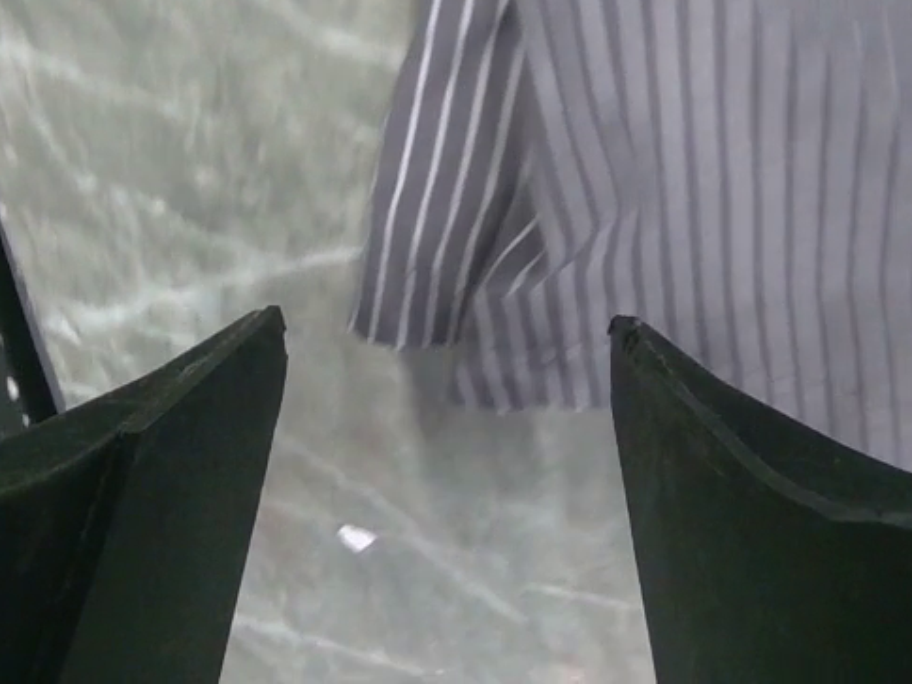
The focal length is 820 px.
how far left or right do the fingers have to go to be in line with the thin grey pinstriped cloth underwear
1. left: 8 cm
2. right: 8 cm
2

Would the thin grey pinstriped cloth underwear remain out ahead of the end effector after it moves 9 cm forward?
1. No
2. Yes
1

